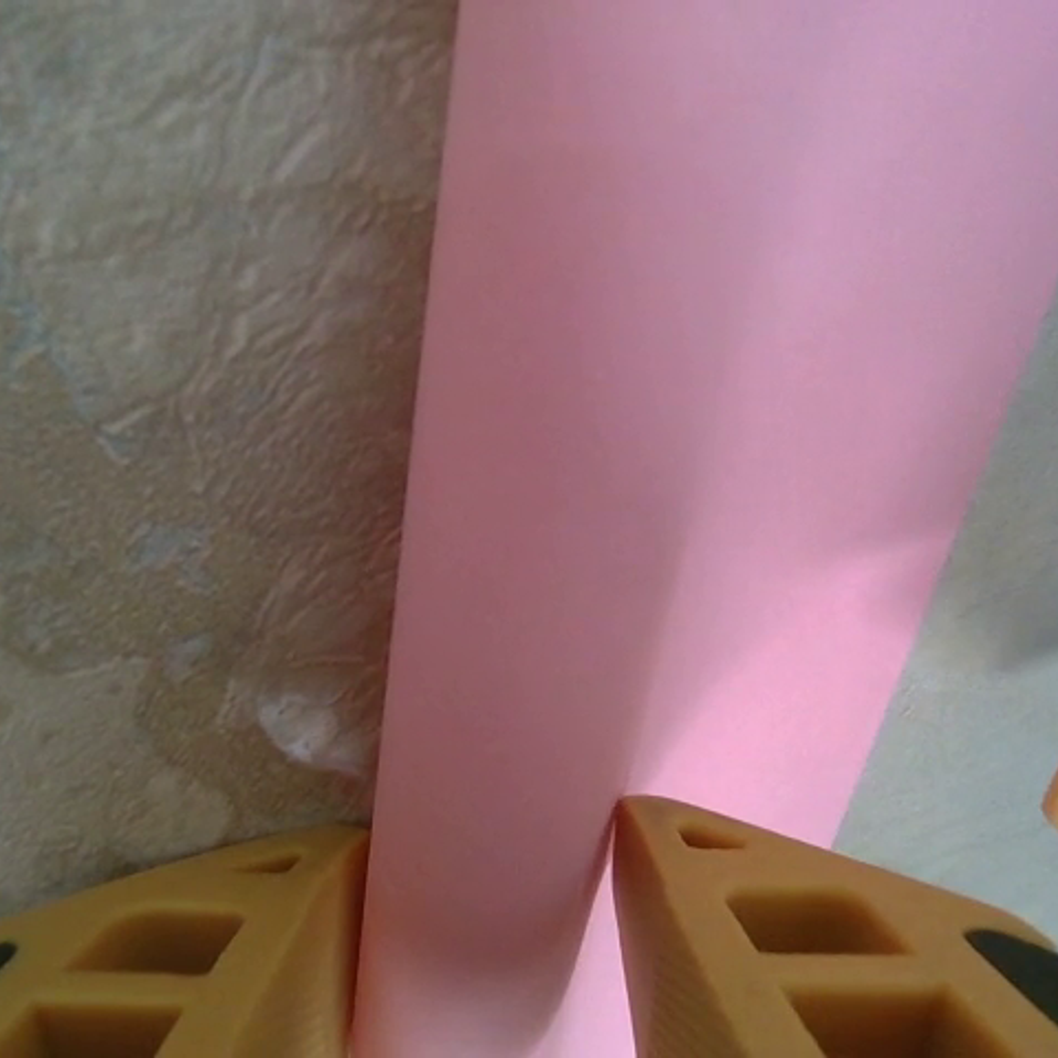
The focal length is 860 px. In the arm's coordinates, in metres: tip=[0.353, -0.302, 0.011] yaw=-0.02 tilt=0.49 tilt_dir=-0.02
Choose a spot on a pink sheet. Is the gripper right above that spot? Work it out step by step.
Pink sheet: pixel (754, 241)
Spot straight below the gripper: (476, 837)
Gap right in the picture ≈ 0.028 m
Gap up in the picture ≈ 0.061 m
Picture right, in the arm's axes = (cos(yaw), sin(yaw)) = (cos(-0.02), sin(-0.02)) = (1.000, -0.020)
Picture up, in the arm's axes = (-sin(yaw), cos(yaw)) = (0.020, 1.000)
Move = gap right × picture right + gap up × picture up = 0.028 × (1.000, -0.020) + 0.061 × (0.020, 1.000) = (0.029, 0.060) m
Target = tip + move = (0.353, -0.302) + (0.029, 0.060) = (0.382, -0.242) m
Distance to move = √(0.029² + 0.060²) = 0.067 m
Lined up (within 0.02 m)? 0.067 ≥ 0.02, so no
